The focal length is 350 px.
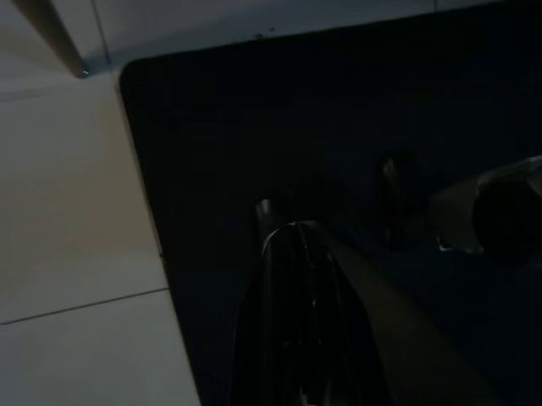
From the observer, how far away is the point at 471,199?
34.1 centimetres

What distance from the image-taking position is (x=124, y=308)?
1.874ft

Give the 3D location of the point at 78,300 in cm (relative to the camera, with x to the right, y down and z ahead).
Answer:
(-32.3, 16.5, 56.3)

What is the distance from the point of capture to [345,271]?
7.3 centimetres

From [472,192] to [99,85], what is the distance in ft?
1.758

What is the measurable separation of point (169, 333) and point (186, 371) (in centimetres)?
7.7

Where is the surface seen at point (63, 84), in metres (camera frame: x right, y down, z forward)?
(-0.321, -0.178, 0.522)

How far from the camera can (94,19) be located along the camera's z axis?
1.702 ft

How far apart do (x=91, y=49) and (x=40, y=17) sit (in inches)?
7.39

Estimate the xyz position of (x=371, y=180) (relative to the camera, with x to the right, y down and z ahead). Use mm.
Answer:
(167, -35, 592)

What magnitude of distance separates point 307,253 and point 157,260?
539 mm

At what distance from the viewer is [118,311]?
1.874 feet

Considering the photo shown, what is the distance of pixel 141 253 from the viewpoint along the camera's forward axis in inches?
22.35

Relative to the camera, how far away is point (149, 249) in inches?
22.41

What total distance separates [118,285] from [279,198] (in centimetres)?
30.4

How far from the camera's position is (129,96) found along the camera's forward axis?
544 mm

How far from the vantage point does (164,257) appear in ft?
1.885

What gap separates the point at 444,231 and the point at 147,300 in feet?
1.534
